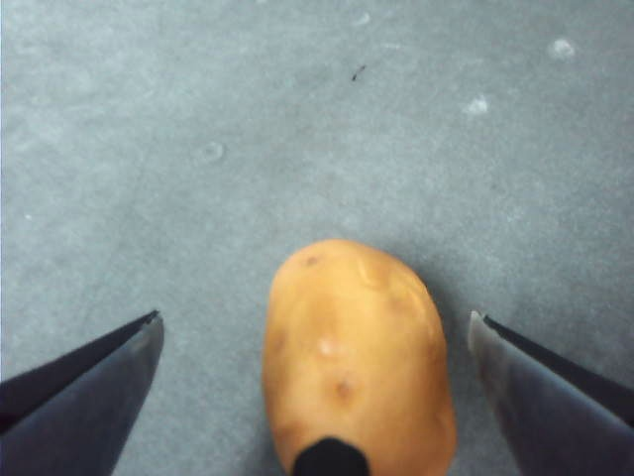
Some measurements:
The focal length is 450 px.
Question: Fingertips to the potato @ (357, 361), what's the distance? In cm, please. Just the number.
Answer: 2.0

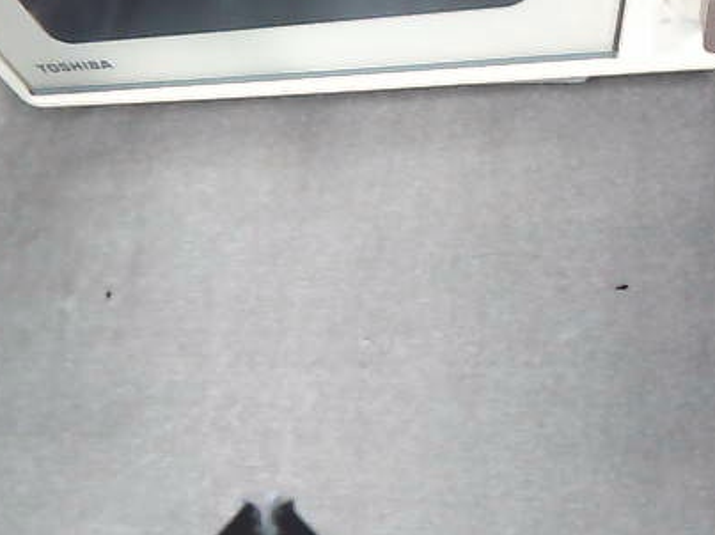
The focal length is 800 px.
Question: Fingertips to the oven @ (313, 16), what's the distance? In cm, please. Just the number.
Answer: 28.5

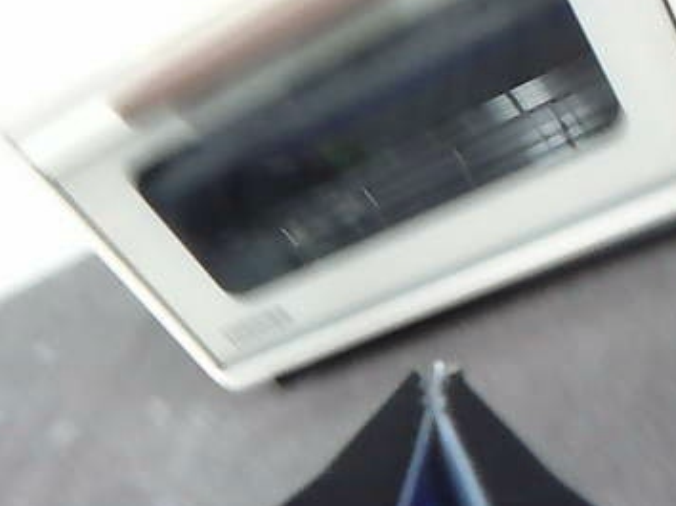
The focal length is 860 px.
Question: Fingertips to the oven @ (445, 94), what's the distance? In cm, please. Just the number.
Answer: 25.8

